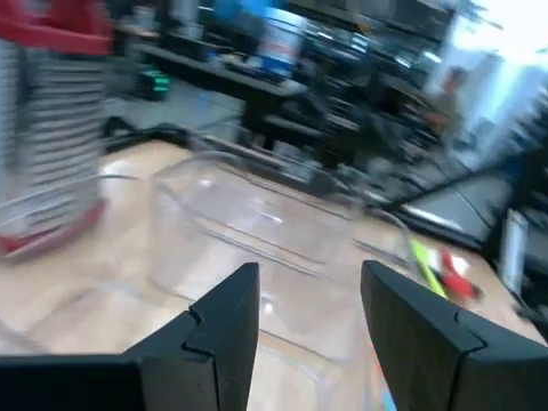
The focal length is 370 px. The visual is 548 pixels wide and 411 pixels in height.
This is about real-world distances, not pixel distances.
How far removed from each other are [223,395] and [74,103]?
359 mm

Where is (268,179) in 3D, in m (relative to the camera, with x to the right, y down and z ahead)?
(-0.011, -0.054, 0.781)

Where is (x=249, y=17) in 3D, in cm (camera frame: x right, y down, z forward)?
(-8.4, -63.5, 125.3)

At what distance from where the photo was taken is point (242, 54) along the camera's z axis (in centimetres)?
129.3

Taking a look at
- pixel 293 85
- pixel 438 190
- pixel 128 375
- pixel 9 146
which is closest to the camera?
pixel 128 375

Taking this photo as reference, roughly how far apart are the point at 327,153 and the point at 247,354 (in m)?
0.687

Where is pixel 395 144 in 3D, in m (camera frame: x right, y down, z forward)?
(0.195, -0.098, 0.594)

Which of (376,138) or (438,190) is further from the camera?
(438,190)

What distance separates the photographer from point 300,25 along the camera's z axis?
4.085 ft

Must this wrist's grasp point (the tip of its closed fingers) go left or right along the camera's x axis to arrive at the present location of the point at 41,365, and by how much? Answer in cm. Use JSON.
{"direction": "left", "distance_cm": 3.3}

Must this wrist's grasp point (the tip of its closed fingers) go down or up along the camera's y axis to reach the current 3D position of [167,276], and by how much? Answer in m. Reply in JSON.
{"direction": "down", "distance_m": 0.055}

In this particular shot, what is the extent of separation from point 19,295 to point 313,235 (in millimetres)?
402

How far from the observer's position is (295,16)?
1240mm

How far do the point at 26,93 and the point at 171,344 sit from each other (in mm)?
324

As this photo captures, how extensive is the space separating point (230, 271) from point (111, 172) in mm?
276

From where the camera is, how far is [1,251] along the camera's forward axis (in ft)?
1.102

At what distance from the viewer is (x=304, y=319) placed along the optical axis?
39.6cm

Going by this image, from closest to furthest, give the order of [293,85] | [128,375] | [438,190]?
1. [128,375]
2. [438,190]
3. [293,85]

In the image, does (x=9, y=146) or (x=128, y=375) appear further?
(x=9, y=146)

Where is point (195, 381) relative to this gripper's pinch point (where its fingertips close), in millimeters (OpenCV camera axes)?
(-21, 4, -58)

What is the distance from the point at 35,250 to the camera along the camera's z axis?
355 mm

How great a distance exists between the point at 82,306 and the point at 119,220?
0.158m

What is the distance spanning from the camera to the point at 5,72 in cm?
28.9

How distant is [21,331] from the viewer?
10.97 inches

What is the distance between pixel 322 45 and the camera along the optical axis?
4.228 ft

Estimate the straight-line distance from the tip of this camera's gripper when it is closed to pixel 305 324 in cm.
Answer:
30.0

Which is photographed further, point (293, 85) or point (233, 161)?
point (293, 85)
